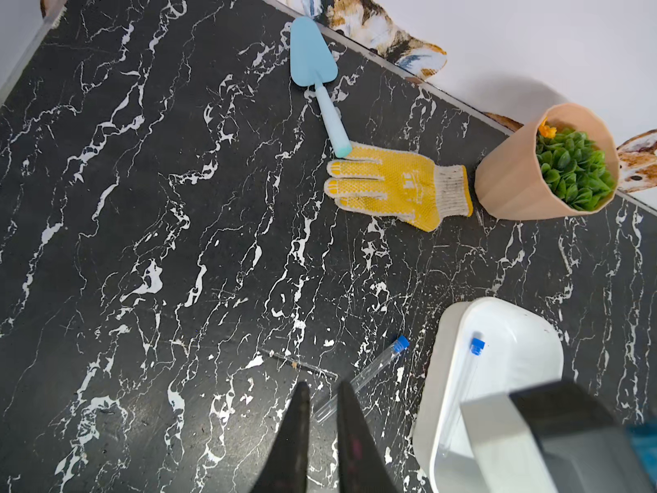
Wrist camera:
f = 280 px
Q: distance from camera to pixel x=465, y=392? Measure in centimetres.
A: It's roughly 40.6cm from the lens.
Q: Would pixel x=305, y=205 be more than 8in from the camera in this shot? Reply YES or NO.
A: YES
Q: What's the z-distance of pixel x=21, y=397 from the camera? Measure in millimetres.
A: Pixel x=21, y=397 sits about 299mm away.
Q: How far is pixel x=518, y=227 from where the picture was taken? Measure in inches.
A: About 18.5in from the camera.
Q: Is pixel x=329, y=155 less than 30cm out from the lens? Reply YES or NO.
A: NO
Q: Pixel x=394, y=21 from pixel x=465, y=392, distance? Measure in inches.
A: Best guess: 20.4in.
